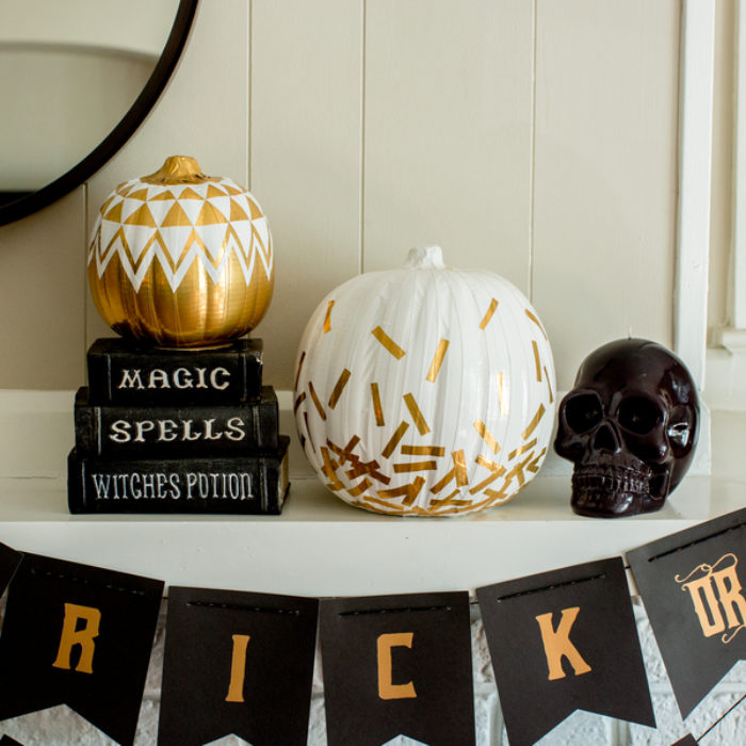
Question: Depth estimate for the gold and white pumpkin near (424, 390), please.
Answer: 105.3 centimetres.

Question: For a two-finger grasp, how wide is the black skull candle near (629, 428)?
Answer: 11.7 centimetres.

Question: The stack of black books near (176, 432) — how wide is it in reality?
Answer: 17.8 centimetres.

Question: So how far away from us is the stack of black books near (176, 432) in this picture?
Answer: 110.2 centimetres.

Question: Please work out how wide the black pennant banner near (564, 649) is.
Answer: 12.6 centimetres.

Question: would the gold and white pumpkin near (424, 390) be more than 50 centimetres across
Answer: No.

